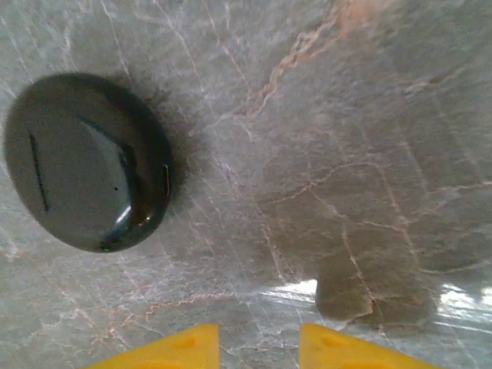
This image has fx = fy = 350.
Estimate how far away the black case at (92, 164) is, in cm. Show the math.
Physical size: about 4.7 cm
Opposite edges: (34, 83), (144, 238)
Size in the image = sqrt((144 - 34)^2 + (238 - 83)^2) = 190 px
Distance from the camera = focal length * physical size / size in the image = 350 * 4.7 / 190 = 8.7 cm
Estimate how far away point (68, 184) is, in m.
0.09
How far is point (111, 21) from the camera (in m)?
0.09
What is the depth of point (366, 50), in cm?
7.2
